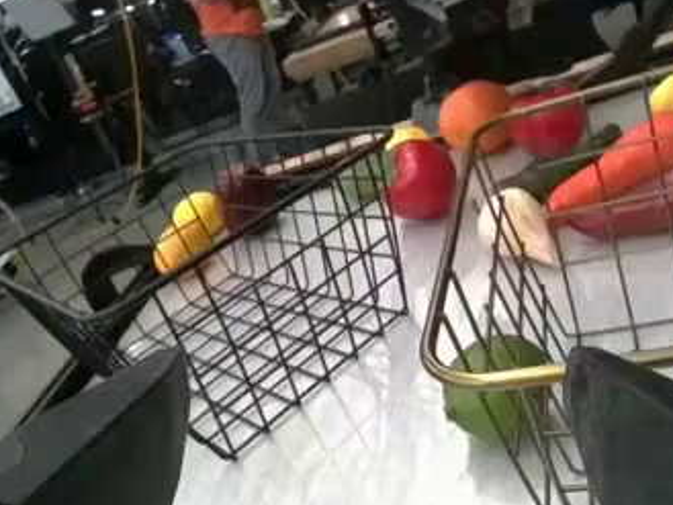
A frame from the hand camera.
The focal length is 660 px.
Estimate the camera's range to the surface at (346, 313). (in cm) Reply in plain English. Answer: Along the camera's viewing axis, the surface at (346, 313) is 45.2 centimeters out.
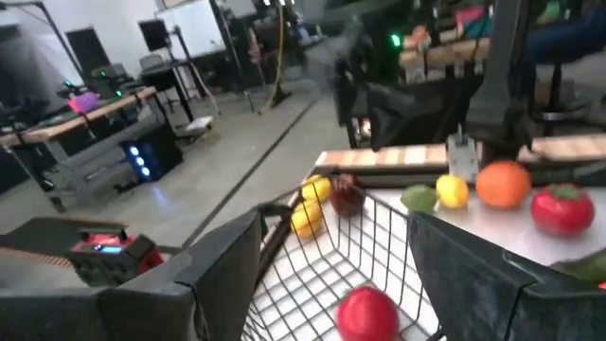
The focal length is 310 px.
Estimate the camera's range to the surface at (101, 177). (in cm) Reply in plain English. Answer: Along the camera's viewing axis, the surface at (101, 177) is 310.2 centimeters out.
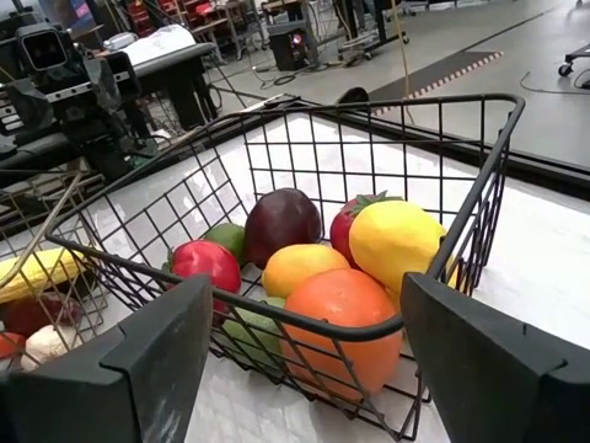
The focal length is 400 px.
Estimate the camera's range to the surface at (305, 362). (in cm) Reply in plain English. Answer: Along the camera's viewing axis, the surface at (305, 362) is 20.2 centimeters out.
